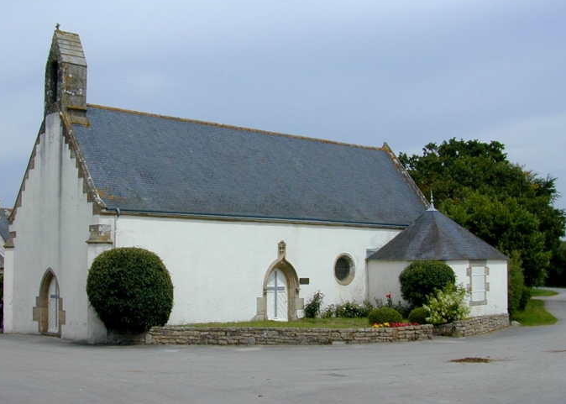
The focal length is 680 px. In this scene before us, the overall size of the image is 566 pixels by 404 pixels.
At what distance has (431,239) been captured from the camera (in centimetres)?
2835

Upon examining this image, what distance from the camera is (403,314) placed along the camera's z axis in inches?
1070

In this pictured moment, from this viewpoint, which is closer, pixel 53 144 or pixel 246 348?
pixel 246 348

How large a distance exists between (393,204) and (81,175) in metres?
15.5

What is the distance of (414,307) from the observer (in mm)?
26741

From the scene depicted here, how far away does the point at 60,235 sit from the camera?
77.5 ft

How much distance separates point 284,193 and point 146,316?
9466 millimetres

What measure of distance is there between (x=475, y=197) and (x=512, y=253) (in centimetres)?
347

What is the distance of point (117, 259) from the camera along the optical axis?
20.5m

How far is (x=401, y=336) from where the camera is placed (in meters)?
21.3

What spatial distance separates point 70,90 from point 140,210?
541cm

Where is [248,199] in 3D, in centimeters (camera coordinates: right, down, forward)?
(-131, -10, 2642)

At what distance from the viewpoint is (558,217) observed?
51292mm

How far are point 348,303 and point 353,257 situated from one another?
80.3 inches

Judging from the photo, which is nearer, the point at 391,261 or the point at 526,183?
the point at 391,261

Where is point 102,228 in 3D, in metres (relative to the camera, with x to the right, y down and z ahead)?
(-5.71, 0.85, 21.55)

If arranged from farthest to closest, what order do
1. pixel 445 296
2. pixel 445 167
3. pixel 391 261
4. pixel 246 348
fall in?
pixel 445 167
pixel 391 261
pixel 445 296
pixel 246 348

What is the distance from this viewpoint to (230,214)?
25.1 metres

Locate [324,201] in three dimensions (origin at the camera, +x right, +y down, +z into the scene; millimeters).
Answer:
(1782, -36, 29320)

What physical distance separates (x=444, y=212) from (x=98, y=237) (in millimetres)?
19631

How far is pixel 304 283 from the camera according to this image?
89.7 ft

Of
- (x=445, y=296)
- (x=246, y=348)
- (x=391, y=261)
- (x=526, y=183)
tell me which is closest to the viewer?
(x=246, y=348)

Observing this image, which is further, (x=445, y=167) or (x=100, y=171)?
(x=445, y=167)
